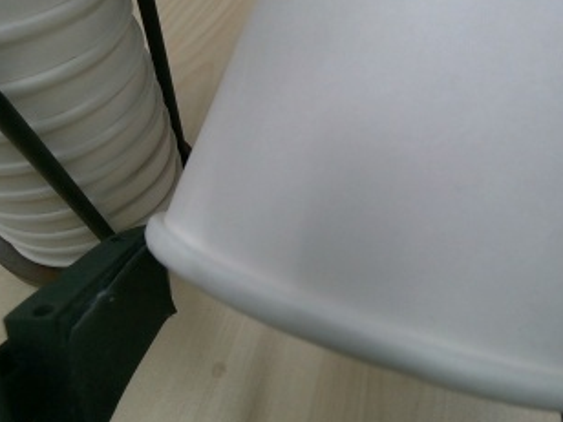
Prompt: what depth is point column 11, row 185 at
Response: Approx. 0.138 metres.

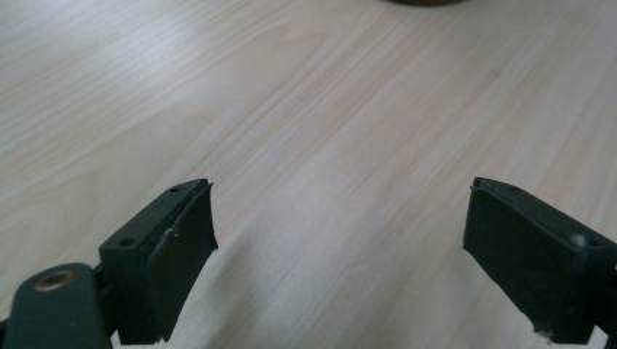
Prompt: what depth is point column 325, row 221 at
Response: Approx. 0.129 metres.

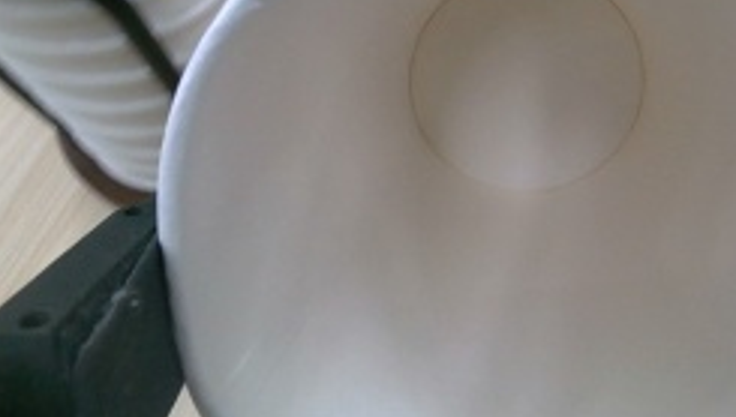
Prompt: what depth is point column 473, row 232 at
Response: Approx. 0.123 metres.

